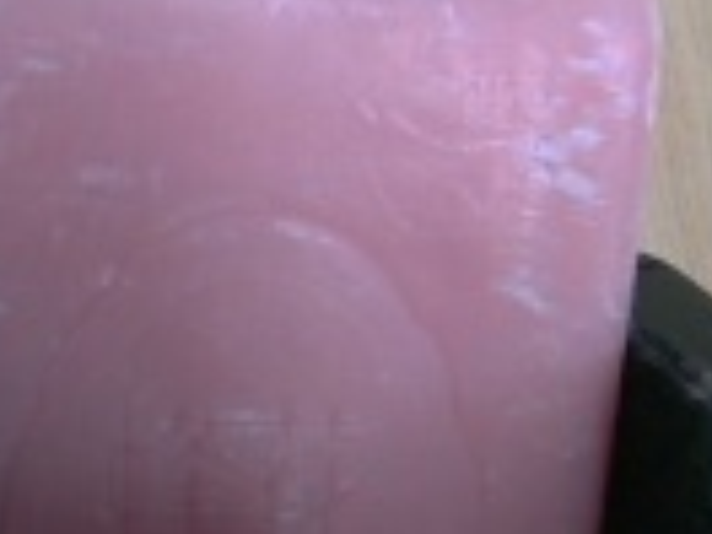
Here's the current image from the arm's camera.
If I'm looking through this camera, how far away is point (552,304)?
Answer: 7.6 cm
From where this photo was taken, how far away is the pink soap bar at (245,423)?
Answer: 7.2 cm
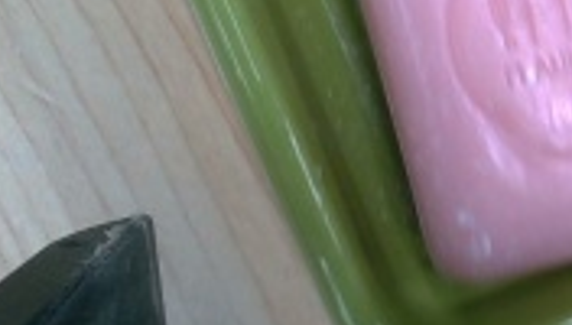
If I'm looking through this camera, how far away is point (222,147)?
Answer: 15.1 cm
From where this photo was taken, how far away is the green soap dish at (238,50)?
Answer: 11.4 cm
